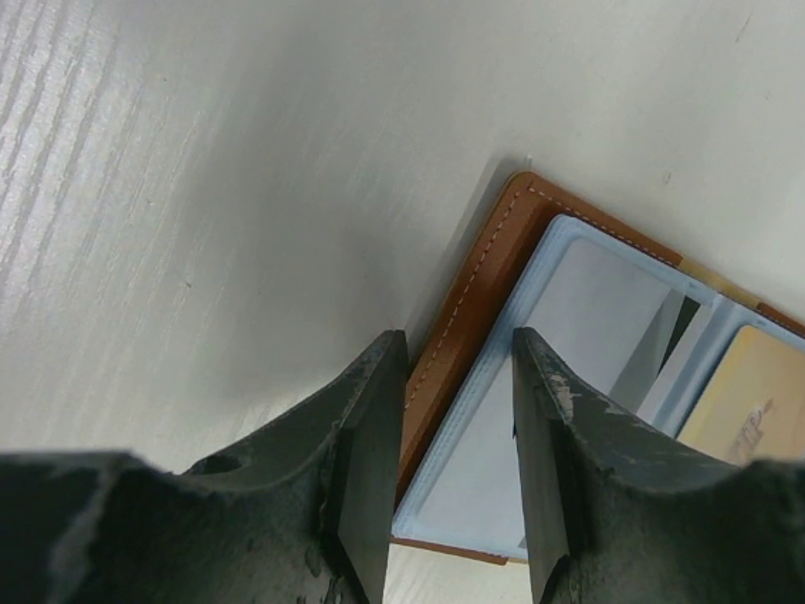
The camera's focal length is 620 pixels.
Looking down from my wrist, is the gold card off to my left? No.
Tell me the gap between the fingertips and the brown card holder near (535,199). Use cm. 3.9
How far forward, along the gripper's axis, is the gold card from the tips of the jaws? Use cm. 0.8
